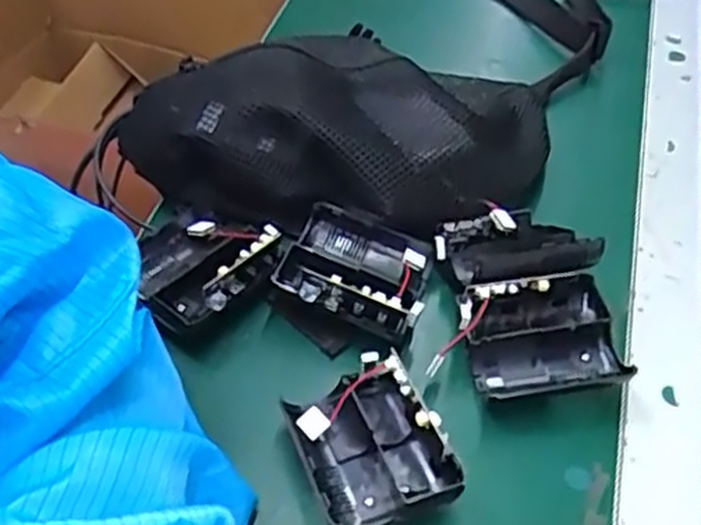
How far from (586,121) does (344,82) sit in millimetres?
221

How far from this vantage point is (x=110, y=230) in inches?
13.93

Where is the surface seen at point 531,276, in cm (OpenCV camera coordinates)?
(9.7, 0.7, 43.4)

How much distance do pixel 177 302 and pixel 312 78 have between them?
0.536ft

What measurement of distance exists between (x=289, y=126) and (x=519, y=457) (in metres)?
0.225

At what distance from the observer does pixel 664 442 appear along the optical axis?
1.380 feet

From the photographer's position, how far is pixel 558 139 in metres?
0.638

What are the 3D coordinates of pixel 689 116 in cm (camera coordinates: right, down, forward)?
(24.5, -10.6, 59.4)

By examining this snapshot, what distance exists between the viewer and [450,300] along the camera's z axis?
1.597ft

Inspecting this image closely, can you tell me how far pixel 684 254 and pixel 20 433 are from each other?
405 millimetres

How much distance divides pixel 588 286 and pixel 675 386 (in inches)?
2.76

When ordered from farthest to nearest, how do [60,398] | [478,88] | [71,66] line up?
[71,66]
[478,88]
[60,398]

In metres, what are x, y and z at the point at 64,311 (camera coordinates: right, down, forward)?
(-0.118, 0.020, 0.328)

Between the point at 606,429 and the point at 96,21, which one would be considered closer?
the point at 606,429

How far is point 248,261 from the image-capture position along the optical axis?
1.475 feet

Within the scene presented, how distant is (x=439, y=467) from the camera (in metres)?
0.382

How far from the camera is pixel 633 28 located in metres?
0.719

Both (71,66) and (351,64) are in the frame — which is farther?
(71,66)

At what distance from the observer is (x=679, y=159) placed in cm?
57.0

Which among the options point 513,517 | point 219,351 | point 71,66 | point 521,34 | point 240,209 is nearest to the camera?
point 513,517

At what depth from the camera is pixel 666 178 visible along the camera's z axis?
56.2 cm

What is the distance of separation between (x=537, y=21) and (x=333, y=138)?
0.944 ft
